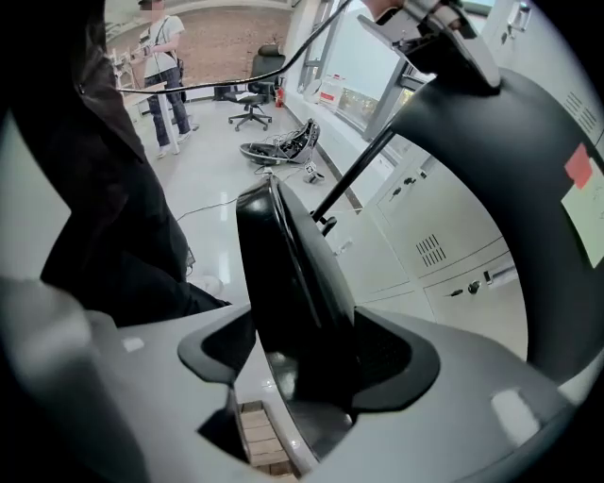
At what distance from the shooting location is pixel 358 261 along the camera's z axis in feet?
1.70

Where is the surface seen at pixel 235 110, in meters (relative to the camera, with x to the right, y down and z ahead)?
(-1.036, -1.874, 1.577)

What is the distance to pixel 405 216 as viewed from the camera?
33.8cm

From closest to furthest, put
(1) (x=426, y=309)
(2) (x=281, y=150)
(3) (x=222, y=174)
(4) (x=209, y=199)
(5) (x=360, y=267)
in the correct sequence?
(1) (x=426, y=309)
(5) (x=360, y=267)
(4) (x=209, y=199)
(3) (x=222, y=174)
(2) (x=281, y=150)

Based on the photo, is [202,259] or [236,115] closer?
[202,259]

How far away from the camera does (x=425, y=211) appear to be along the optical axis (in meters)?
0.29

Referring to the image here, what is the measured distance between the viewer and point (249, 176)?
96.8cm

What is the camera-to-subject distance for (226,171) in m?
0.95

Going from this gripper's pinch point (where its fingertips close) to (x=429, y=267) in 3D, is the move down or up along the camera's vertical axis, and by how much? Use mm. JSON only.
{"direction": "down", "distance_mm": 28}

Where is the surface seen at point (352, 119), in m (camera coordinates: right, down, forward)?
(0.542, -1.338, 1.307)

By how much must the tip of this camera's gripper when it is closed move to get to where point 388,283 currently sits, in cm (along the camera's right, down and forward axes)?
(27.3, 9.8, 29.7)

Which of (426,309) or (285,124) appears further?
(285,124)

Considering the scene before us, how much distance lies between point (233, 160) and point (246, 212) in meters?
1.24

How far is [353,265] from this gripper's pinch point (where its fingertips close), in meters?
0.48

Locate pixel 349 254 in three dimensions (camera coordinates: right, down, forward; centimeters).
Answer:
(18.1, 7.2, 55.7)

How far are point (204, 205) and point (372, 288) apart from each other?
1001 mm

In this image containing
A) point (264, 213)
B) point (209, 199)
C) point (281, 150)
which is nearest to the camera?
point (264, 213)

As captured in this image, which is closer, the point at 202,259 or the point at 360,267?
the point at 360,267

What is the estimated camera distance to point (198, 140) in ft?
3.55

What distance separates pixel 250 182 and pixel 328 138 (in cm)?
85.7

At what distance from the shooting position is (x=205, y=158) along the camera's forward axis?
3.197 ft

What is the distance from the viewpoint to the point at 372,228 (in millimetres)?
444

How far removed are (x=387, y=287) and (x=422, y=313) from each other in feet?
0.44

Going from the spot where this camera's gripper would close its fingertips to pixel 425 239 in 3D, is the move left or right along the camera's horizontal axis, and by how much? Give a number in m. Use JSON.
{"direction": "right", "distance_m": 0.312}

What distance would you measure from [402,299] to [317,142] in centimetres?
153.2

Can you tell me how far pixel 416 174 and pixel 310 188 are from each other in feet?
2.72

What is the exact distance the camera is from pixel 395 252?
0.38 meters
